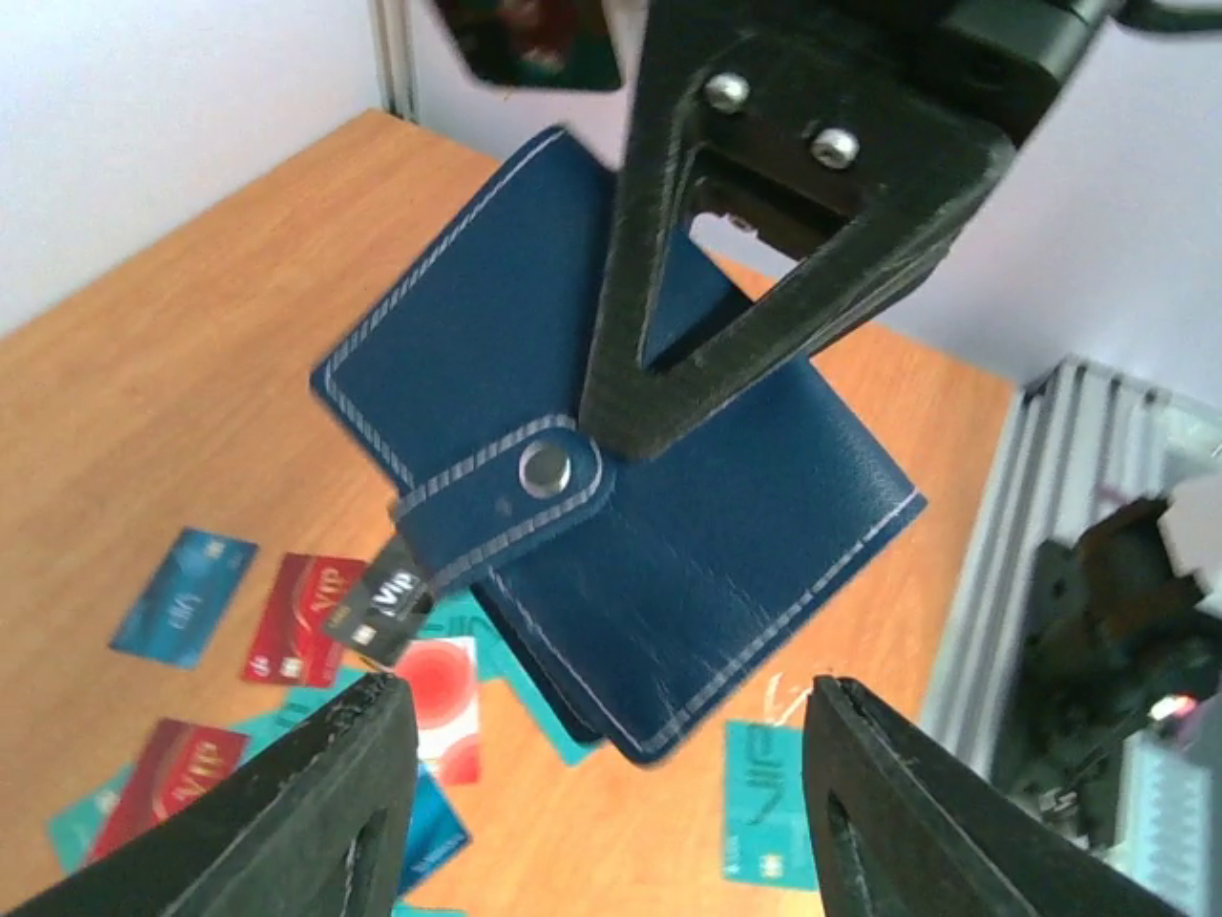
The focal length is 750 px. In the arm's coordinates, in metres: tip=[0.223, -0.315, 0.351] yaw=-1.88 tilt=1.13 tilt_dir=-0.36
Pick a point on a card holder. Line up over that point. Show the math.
Card holder: pixel (642, 583)
Where the gripper would land: below the image
Gap right in the image ≈ 0.007 m
Gap up in the image ≈ 0.033 m
Image right, in the arm's axes = (cos(yaw), sin(yaw)) = (cos(-1.88), sin(-1.88)) = (-0.304, -0.953)
Image up, in the arm's axes = (-sin(yaw), cos(yaw)) = (0.953, -0.304)
Move = gap right · image right + gap up · image up = 0.007 · (-0.304, -0.953) + 0.033 · (0.953, -0.304) = (0.029, -0.017) m
Goal = tip + move = (0.223, -0.315) + (0.029, -0.017) = (0.252, -0.332) m
Distance to move = √(0.029² + (-0.017)²) = 0.034 m
Lined up already (within 0.02 m)? 0.034 ≥ 0.02, so no
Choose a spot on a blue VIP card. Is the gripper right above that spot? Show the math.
Blue VIP card: pixel (172, 621)
Where the gripper would land: below the image
Gap right in the image ≈ -0.234 m
Gap up in the image ≈ 0.161 m
Image right, in the arm's axes = (cos(yaw), sin(yaw)) = (cos(-1.88), sin(-1.88)) = (-0.304, -0.953)
Image up, in the arm's axes = (-sin(yaw), cos(yaw)) = (0.953, -0.304)
Move = gap right · image right + gap up · image up = -0.234 · (-0.304, -0.953) + 0.161 · (0.953, -0.304) = (0.225, 0.174) m
Goal = tip + move = (0.223, -0.315) + (0.225, 0.174) = (0.448, -0.141) m
Distance to move = √(0.225² + 0.174²) = 0.284 m
Lined up (within 0.02 m)? 0.284 ≥ 0.02, so no
